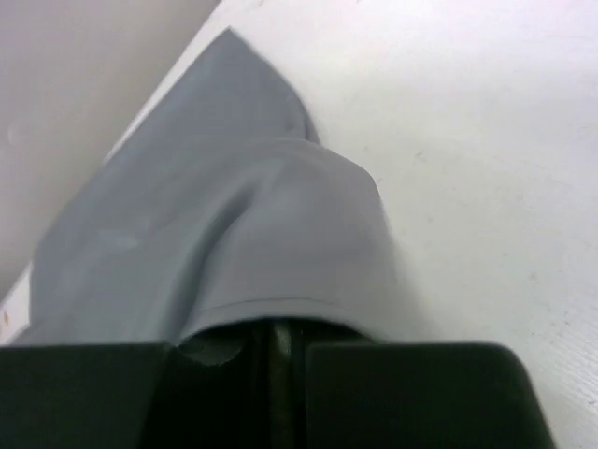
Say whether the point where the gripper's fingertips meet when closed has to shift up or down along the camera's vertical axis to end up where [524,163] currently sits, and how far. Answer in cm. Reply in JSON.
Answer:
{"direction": "up", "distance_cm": 5.7}

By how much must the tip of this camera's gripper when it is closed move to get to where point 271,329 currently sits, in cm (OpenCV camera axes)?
(-0.2, 0.5, -6.3)

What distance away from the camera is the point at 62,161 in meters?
0.618

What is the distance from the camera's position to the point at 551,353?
17.5 centimetres

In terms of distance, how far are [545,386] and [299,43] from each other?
0.371 m

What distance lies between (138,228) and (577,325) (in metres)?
0.384

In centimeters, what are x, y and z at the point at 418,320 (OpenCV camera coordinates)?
(6.8, 5.4, 21.4)

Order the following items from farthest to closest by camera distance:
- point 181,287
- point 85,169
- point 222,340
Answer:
point 85,169 > point 181,287 > point 222,340

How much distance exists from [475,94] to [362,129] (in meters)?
0.085

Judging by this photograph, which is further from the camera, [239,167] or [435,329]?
[239,167]

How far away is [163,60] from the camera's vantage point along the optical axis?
0.637 meters

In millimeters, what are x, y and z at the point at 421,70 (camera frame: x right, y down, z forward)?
(95, -123, 288)

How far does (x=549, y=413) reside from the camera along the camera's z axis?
0.544 ft

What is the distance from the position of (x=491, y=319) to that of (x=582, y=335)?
0.128 feet

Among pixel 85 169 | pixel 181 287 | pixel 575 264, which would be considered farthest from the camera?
pixel 85 169

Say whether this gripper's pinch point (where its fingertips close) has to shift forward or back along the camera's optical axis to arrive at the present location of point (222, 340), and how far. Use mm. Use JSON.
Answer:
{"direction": "back", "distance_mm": 72}

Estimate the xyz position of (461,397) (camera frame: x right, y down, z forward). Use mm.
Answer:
(13, 14, 30)

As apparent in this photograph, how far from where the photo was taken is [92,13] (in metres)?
0.550

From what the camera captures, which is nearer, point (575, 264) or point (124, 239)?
point (575, 264)

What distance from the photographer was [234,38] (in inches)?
18.78

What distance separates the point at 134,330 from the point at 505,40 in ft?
1.218

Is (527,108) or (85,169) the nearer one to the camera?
(527,108)

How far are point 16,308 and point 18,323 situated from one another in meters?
0.035

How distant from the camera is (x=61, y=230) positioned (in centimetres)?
51.5

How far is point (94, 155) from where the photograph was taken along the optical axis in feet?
2.113

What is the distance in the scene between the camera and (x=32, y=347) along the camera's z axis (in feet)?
0.112

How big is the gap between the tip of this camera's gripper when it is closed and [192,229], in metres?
0.205
